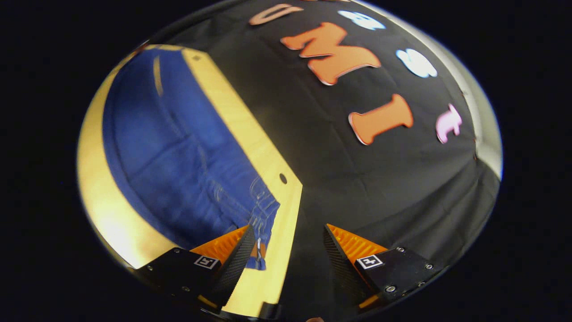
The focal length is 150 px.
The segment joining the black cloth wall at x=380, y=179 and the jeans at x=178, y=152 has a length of 746 millimetres.
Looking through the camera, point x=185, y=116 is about 274 millimetres away.
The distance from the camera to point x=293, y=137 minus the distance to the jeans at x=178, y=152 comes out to 375 millimetres.
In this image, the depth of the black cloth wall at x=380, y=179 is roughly 568 millimetres.
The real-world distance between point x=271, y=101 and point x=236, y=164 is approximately 359 millimetres.
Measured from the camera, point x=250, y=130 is 566 millimetres away.
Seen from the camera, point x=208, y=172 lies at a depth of 277 millimetres.
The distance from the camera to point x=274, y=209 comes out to 406 millimetres.
